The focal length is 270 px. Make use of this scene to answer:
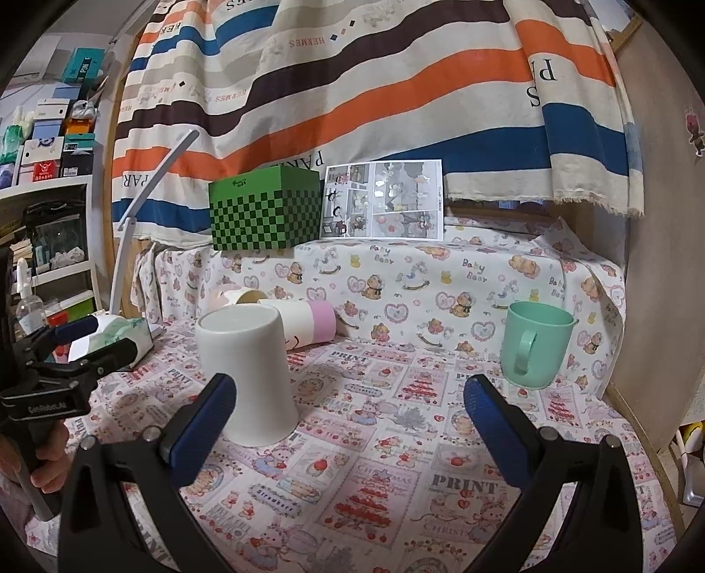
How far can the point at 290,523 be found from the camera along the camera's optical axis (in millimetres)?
130

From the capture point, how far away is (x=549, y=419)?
20.2 cm

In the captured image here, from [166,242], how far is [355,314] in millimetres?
491

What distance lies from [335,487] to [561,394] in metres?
0.277

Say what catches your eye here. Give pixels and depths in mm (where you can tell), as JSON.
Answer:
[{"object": "wall", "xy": [652, 265]}, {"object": "green cup", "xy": [533, 344], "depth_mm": 236}]

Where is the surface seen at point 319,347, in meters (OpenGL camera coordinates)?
(-0.047, -0.074, -0.399)

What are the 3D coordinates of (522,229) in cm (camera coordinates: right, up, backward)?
(29.9, 11.7, -39.3)

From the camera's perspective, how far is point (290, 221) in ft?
1.335

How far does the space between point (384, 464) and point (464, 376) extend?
16.9 centimetres

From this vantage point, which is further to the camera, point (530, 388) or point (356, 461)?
point (530, 388)

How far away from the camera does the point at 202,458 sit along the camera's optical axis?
0.222ft

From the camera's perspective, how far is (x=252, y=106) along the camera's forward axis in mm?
393

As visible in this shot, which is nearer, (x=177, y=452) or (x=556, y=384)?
(x=177, y=452)

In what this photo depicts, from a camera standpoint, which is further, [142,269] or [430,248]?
[142,269]

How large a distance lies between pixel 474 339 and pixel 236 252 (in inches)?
16.91

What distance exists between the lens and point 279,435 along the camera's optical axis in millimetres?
210

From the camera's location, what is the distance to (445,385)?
29.2 cm

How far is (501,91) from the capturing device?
0.254 metres
